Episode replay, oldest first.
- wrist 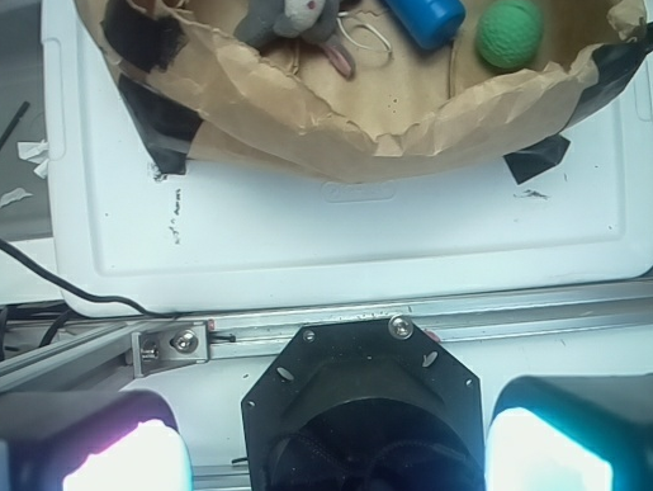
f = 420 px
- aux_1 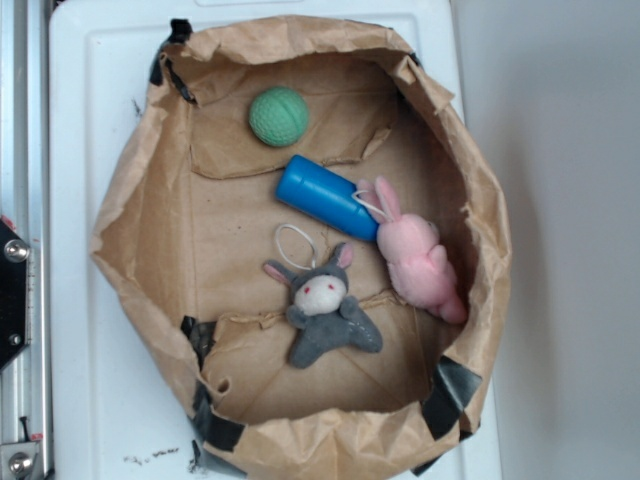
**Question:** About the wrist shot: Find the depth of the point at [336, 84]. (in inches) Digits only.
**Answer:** 11.7

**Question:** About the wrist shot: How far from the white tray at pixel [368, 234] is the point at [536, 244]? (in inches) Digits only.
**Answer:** 4.6

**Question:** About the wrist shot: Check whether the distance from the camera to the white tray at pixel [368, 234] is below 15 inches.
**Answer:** Yes.

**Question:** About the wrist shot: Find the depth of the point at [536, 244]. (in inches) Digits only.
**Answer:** 11.3

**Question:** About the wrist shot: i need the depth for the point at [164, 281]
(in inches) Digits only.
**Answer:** 11.4

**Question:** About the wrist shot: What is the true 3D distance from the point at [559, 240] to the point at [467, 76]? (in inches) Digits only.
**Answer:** 5.1

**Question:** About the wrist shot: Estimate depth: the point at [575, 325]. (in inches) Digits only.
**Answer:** 11.1

